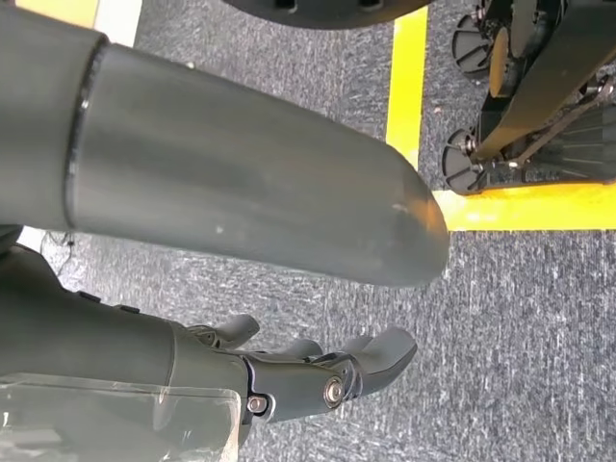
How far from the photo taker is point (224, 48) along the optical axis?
1.21 meters

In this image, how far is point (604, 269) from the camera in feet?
1.80

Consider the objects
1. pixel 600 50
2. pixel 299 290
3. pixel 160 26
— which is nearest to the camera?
pixel 600 50

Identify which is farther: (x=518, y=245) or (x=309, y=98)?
(x=309, y=98)

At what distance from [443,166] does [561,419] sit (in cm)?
40.8

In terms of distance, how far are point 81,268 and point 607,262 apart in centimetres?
164.5

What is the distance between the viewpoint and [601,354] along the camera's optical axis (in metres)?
0.54

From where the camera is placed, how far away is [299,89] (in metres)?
0.98

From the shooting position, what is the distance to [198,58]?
1293 mm

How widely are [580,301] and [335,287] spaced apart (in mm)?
406

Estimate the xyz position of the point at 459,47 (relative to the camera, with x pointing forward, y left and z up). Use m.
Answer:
(0.724, -0.262, 0.318)

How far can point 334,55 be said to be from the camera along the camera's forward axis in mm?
928

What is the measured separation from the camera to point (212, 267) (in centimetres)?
107.0

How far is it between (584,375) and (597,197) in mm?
239

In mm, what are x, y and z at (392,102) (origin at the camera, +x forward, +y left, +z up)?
(810, -163, 250)

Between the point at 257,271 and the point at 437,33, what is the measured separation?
2.015 feet

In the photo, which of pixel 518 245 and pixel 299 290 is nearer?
pixel 518 245

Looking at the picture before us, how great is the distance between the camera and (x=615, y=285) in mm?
539

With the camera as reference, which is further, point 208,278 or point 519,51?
point 208,278

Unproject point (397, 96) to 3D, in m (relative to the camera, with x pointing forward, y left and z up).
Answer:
(0.804, -0.173, 0.259)

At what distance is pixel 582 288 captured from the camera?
56.0 cm

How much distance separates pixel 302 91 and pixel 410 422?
2.380 ft

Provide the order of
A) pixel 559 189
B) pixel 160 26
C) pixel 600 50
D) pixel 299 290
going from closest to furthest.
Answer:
pixel 600 50
pixel 559 189
pixel 299 290
pixel 160 26
